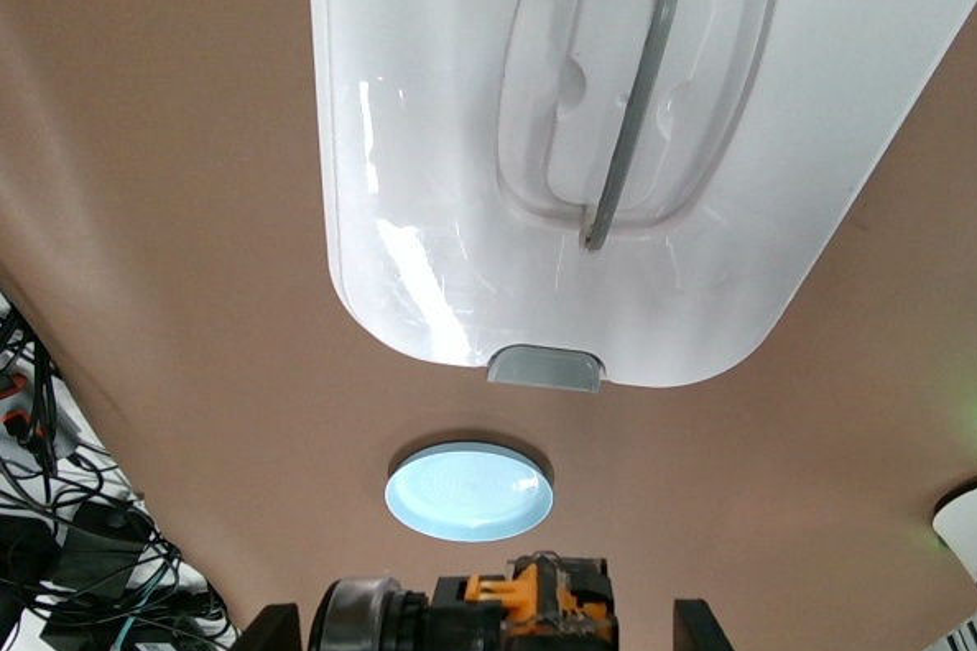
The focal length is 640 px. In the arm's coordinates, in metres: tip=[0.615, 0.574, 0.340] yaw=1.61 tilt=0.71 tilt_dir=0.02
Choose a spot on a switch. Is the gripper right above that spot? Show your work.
Switch: at (510, 641)
Spot straight below the gripper: (487, 613)
Error right in the image: about 0.007 m
Error up in the image: about 0.021 m, ignoring height (the point only appears below the landing spot because of the viewpoint)
Image right, in the arm's axes = (cos(yaw), sin(yaw)) = (cos(1.61), sin(1.61)) = (-0.039, 0.999)
Image up, in the arm's axes = (-sin(yaw), cos(yaw)) = (-0.999, -0.039)
Move = error right * image right + error up * image up = 0.007 * (-0.039, 0.999) + 0.021 * (-0.999, -0.039) = (-0.021, 0.006) m
New position = tip + move = (0.615, 0.574) + (-0.021, 0.006) = (0.594, 0.580) m
Distance to move = sqrt((-0.021)^2 + 0.006^2) = 0.022 m
Lined up (within 0.02 m)? 0.022 >= 0.02, so no
